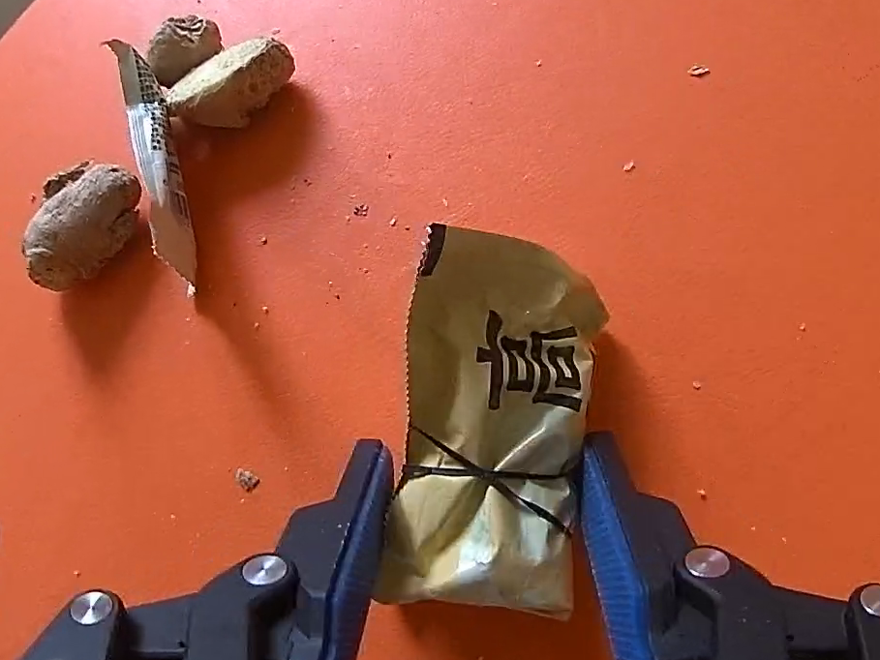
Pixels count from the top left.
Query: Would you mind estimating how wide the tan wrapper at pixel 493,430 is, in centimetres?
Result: About 3.2 cm across.
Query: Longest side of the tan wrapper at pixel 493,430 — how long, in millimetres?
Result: Roughly 64 mm.
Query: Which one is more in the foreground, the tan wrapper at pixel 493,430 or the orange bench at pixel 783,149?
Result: The tan wrapper is nearer the lens.
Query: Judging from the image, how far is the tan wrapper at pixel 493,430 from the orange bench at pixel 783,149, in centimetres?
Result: Best guess: 10.0 cm.
